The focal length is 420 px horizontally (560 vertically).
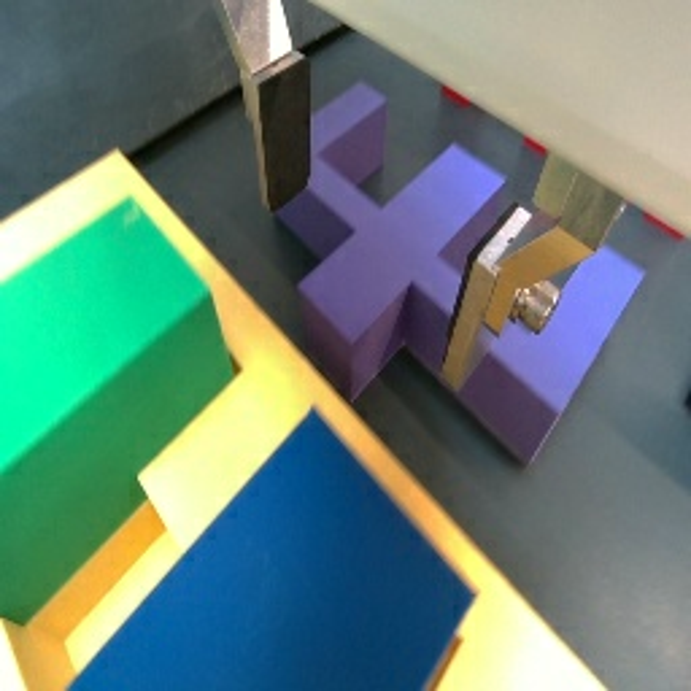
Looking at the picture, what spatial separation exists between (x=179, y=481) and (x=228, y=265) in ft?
0.41

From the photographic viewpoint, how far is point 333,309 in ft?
0.52

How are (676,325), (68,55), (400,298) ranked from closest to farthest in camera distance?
(400,298) → (676,325) → (68,55)

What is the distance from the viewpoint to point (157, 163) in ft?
0.83

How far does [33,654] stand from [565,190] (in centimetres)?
14.3

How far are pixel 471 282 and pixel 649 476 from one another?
4.12 inches

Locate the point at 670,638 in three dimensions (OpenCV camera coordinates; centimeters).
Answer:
(10.6, 6.9, 13.4)

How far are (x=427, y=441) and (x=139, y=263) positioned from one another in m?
0.12

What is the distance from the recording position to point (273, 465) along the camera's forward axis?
0.07 meters

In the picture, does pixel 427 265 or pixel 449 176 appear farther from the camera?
pixel 449 176

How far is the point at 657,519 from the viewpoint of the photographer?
0.494 feet

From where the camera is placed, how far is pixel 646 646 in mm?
133

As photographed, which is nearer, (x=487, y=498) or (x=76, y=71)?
(x=487, y=498)

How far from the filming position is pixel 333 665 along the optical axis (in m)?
0.06

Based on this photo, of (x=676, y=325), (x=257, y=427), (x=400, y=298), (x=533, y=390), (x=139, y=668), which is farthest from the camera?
(x=676, y=325)

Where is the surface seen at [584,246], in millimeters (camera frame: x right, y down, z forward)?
(55, -17, 94)

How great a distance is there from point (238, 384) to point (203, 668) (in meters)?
0.06

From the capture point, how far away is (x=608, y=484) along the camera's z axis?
157mm

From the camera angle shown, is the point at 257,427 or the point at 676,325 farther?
the point at 676,325

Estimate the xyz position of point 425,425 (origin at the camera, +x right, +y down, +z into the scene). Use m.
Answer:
(0.035, 0.023, 0.170)

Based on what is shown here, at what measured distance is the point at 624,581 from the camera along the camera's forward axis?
141mm

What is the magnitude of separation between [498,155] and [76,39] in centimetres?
24.0

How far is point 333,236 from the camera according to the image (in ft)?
0.64
